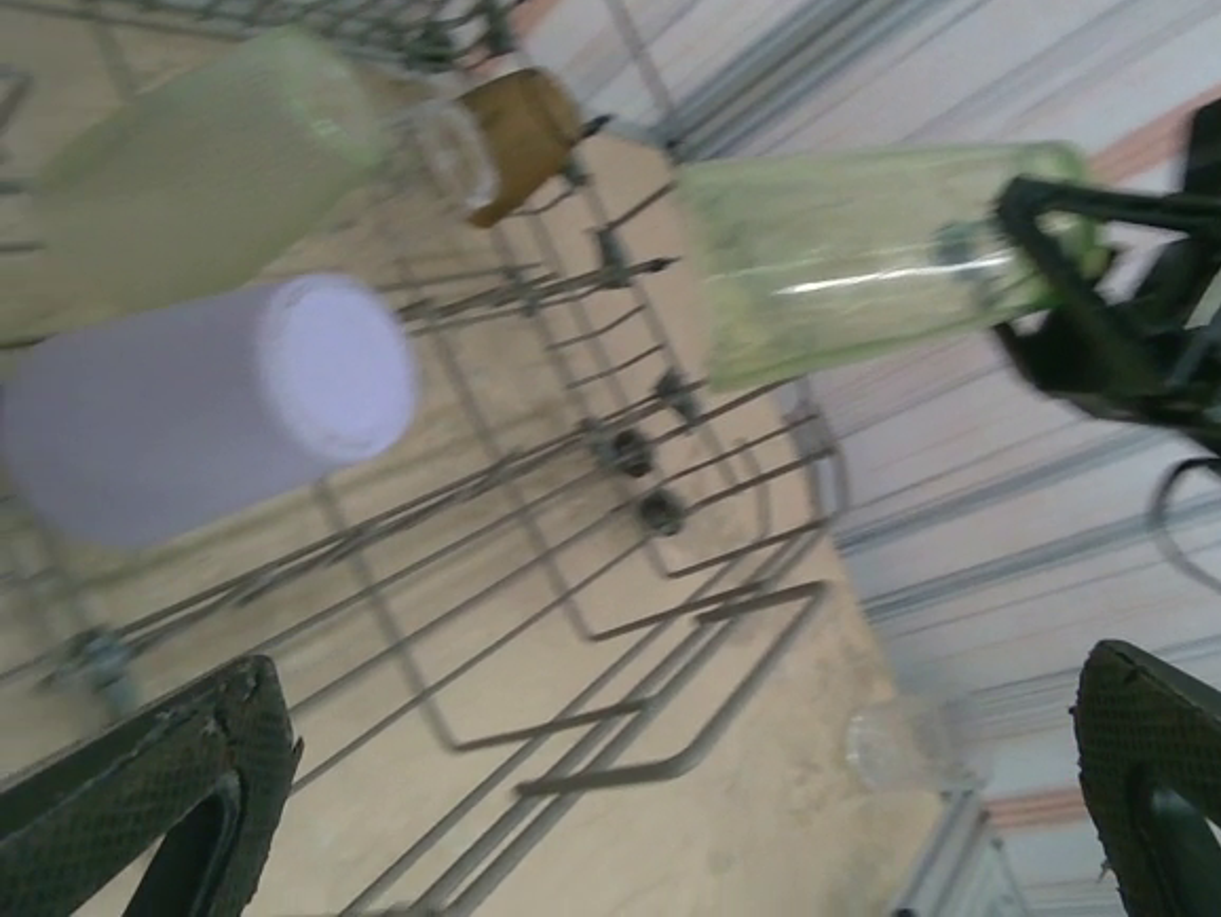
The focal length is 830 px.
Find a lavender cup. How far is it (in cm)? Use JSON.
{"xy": [212, 406], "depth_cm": 24.1}
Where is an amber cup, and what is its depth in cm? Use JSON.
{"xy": [518, 125], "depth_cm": 44.9}
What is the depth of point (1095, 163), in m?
0.72
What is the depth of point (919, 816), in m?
0.72
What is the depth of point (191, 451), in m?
0.25
